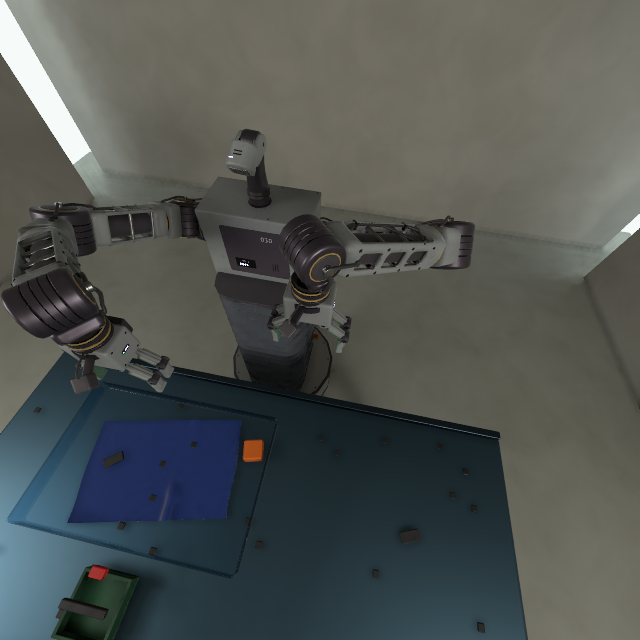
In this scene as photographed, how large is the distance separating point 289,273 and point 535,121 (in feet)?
7.929

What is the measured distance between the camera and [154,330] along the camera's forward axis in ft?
7.007

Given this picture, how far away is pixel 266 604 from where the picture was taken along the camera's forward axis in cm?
73.8

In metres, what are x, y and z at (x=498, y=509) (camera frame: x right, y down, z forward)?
(0.530, 0.562, 0.875)

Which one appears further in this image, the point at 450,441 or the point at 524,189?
the point at 524,189

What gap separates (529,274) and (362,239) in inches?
112.19

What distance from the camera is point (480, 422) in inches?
73.26

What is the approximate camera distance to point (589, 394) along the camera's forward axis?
200.0cm

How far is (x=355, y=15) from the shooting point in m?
1.888

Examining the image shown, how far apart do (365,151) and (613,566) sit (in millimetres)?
3089

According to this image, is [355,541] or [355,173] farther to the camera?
[355,173]

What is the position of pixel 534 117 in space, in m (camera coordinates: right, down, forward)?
(1.553, -1.466, 2.136)

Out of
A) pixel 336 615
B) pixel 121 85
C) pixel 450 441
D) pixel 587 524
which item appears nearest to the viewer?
pixel 336 615

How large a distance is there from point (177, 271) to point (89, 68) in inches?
71.21

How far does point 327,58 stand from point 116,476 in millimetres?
2695

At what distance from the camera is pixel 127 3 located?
205.2 cm

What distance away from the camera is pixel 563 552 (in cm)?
150.4

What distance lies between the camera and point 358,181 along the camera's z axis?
277.2cm

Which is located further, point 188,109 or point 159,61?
point 188,109

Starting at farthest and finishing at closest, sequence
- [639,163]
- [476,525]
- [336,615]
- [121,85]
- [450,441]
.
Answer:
[121,85] → [639,163] → [450,441] → [476,525] → [336,615]

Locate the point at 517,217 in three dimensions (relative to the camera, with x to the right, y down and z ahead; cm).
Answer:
(185.0, -96.0, 276.3)

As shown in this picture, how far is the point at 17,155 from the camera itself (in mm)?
2253

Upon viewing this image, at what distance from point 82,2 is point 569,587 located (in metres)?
4.626
